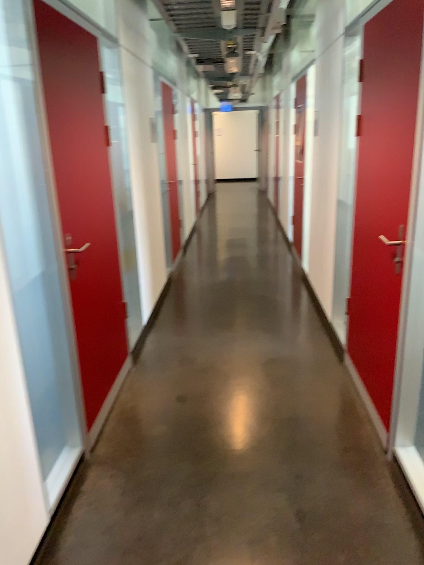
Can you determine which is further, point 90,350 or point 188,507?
point 90,350

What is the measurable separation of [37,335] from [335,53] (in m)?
2.94

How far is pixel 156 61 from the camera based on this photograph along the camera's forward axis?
4387 mm

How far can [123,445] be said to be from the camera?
2488mm

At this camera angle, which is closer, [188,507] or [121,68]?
[188,507]

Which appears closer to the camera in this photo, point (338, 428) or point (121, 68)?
point (338, 428)

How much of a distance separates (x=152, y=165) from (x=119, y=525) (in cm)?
301

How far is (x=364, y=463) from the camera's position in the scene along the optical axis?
2281 millimetres

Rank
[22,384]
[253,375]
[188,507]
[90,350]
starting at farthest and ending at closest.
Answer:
[253,375]
[90,350]
[188,507]
[22,384]

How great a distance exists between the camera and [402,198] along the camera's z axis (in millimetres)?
2205

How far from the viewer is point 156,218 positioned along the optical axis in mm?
4336

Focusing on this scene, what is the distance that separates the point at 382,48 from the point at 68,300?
6.25 feet

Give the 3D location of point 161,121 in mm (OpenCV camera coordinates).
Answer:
(-498, -1547, 4707)

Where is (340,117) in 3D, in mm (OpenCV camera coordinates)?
(918, -1134, 3355)

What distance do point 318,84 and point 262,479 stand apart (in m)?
3.34

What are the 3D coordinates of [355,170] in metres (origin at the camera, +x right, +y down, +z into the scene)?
(0.80, -0.59, 2.61)

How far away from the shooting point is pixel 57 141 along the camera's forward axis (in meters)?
2.05

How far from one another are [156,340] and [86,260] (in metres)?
1.54

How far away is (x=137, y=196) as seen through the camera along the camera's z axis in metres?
3.55

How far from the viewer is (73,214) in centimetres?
220

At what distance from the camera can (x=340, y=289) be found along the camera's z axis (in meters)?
3.60

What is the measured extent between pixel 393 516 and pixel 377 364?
761mm

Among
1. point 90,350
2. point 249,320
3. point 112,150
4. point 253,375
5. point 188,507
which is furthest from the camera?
point 249,320
